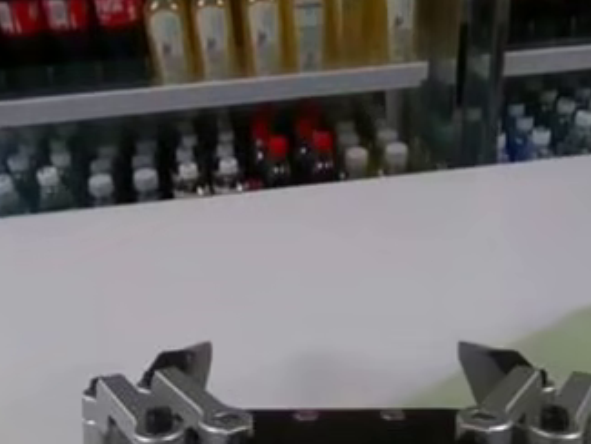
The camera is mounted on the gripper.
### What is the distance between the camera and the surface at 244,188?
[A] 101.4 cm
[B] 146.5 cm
A

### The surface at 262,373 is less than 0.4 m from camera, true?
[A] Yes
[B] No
A

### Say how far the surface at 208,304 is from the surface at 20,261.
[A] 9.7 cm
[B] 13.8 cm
B

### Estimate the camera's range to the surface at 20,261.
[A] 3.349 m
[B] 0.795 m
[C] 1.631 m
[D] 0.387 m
D

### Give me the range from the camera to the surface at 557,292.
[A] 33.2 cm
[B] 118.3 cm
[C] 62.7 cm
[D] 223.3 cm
A

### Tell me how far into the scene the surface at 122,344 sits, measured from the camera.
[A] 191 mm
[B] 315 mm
B

